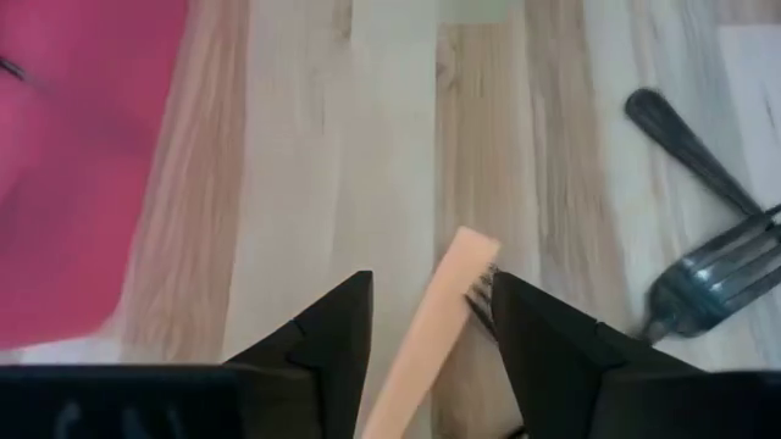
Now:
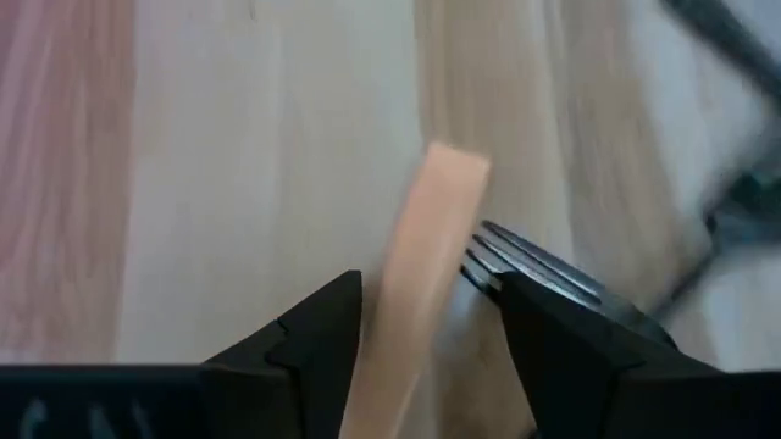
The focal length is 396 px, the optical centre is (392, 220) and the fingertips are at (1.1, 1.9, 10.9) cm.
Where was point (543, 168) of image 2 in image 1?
[524, 243]
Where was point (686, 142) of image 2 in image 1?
[641, 230]
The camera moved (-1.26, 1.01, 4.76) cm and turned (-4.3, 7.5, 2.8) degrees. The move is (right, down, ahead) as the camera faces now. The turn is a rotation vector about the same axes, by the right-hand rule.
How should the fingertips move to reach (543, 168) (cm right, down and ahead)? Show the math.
Match in image 1: (524, 243)
Lens distortion: small
Corrected for the turn = (524, 243) rotated by (4.3, -7.5, -2.8) degrees = (469, 208)
Disparity in x = 469 - 543 = -74 px
Pixels from centre = 469 - 392 = 77 px
Depth = (focal length × move right - pixels from centre × move ahead) / disparity = (396 × (-1.26) - 77 × 4.76) / (-74) = (-498.96 - 366.52) / (-74) = -865.48 / (-74) = 11.7 cm
Right of the camera = (x - centre x) × depth / focal length = (543 - 392) × 11.7 / 396 = 4.5 cm
Down from the camera = (y - centre y) × depth / focal length = (168 - 220) × 11.7 / 396 = -1.5 cm
Offset = (right, down, depth) - fingertips = (4.5, -1.5, 11.7) - (1.1, 1.9, 10.9) = (3.4, -3.4, 0.8) cm
Would the fingertips close on that exact spot? no
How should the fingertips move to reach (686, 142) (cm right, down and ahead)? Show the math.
Match in image 1: (641, 230)
Lens distortion: small
Corrected for the turn = (641, 230) rotated by (4.3, -7.5, -2.8) degrees = (574, 190)
Disparity in x = 574 - 686 = -112 px
Pixels from centre = 574 - 392 = 182 px
Depth = (focal length × move right - pixels from centre × move ahead) / disparity = (396 × (-1.26) - 182 × 4.76) / (-112) = (-498.96 - 866.32) / (-112) = -1365.28 / (-112) = 12.2 cm
Right of the camera = (x - centre x) × depth / focal length = (686 - 392) × 12.2 / 396 = 9.1 cm
Down from the camera = (y - centre y) × depth / focal length = (142 - 220) × 12.2 / 396 = -2.4 cm
Offset = (right, down, depth) - fingertips = (9.1, -2.4, 12.2) - (1.1, 1.9, 10.9) = (8.0, -4.3, 1.3) cm
Would the fingertips close on that exact spot? no
